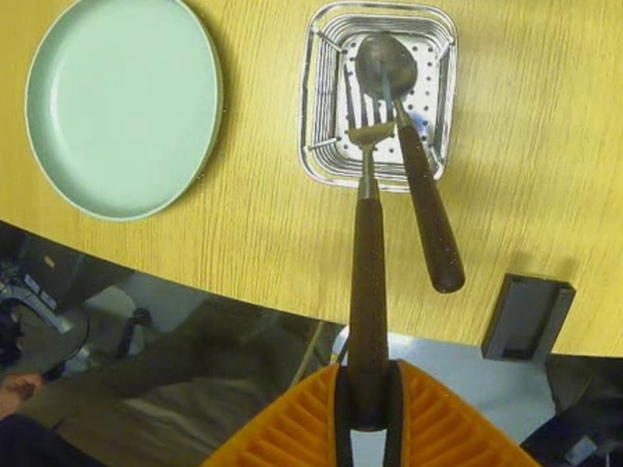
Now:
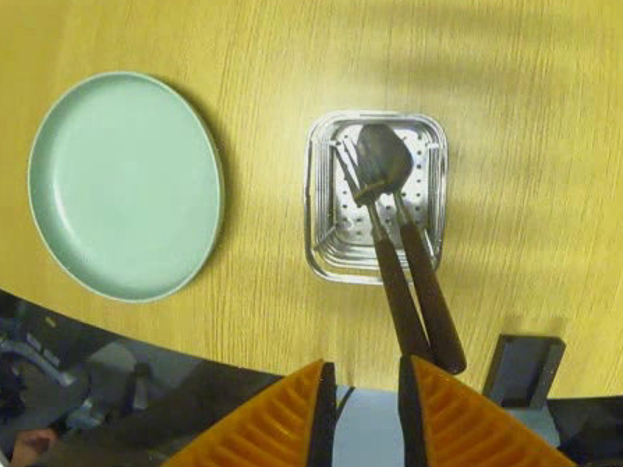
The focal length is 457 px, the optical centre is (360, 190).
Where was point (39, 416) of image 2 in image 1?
[33, 363]
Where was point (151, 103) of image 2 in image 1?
[154, 12]
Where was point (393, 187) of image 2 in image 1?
[399, 95]
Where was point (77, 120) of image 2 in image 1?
[79, 33]
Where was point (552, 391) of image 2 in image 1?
[557, 344]
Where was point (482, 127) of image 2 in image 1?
[498, 44]
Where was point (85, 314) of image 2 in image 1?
[74, 238]
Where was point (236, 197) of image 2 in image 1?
[234, 107]
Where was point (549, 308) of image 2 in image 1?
[560, 249]
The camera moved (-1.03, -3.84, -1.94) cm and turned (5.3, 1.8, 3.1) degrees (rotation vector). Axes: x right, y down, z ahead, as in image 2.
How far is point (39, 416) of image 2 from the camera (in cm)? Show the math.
Match in image 1: (33, 363)
Lens distortion: too large to triangulate
Depth ≈ 100.1 cm
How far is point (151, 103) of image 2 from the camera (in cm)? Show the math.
Match in image 1: (154, 12)
Lens distortion: too large to triangulate
Depth ≈ 34.4 cm
